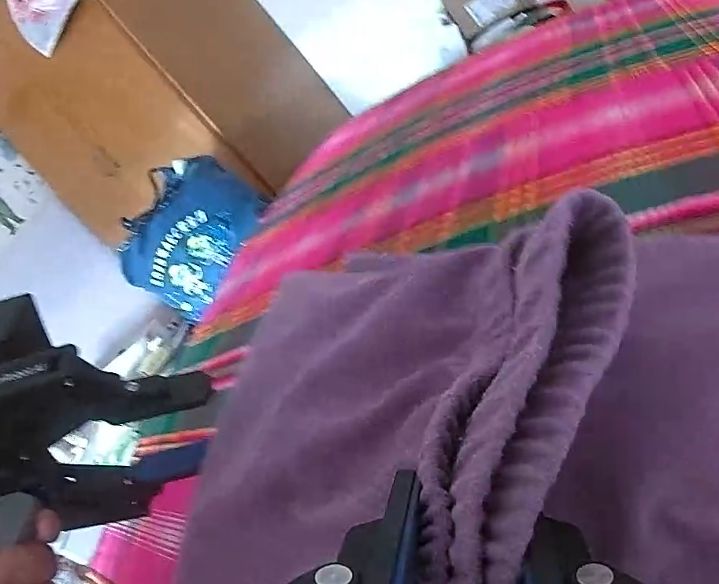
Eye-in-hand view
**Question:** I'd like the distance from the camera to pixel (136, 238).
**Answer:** 89 cm.

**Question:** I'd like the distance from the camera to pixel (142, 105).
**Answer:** 117 cm.

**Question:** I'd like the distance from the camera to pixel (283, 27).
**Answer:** 149 cm.

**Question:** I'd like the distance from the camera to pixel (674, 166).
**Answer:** 20 cm.

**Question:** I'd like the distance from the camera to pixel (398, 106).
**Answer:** 62 cm.

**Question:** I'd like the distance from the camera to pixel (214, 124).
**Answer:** 120 cm.

